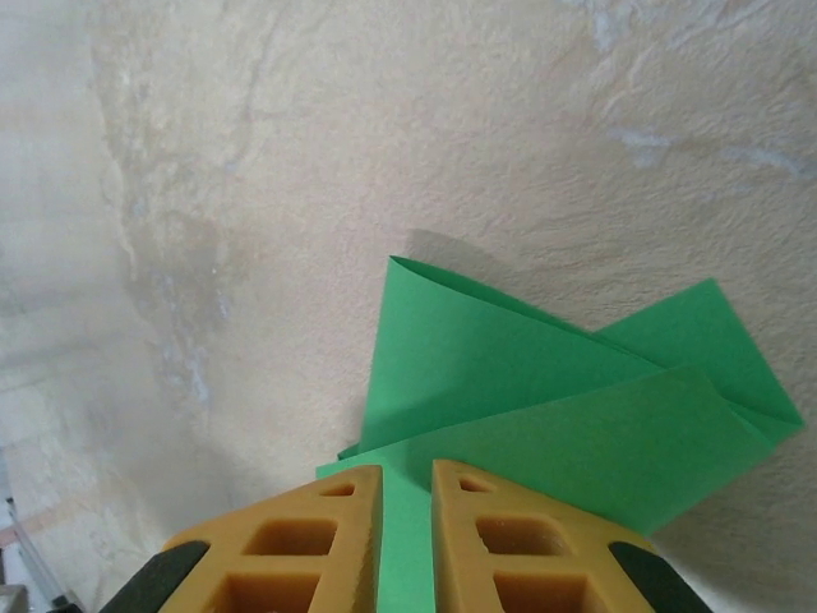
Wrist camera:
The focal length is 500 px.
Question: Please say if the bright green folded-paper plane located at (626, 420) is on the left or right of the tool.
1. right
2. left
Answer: 1

